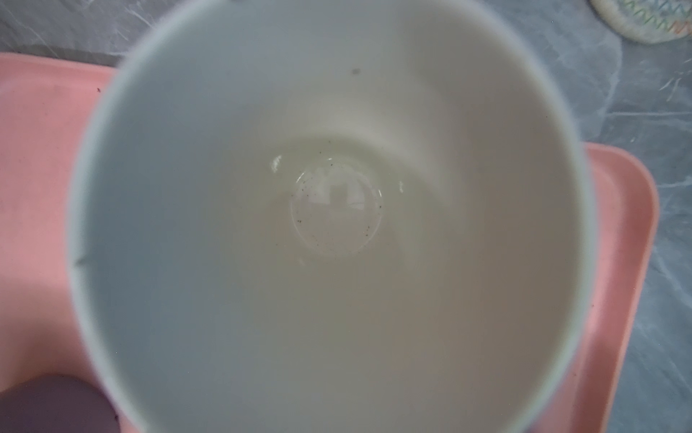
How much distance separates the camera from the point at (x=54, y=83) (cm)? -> About 13.5 cm.
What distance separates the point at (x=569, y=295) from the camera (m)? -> About 0.038 m.
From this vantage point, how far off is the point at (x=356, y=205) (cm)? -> About 13.6 cm.
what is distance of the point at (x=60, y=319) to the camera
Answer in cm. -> About 14.8 cm.
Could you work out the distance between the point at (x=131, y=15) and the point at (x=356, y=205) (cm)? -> About 16.1 cm.
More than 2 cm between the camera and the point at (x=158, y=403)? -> Yes.
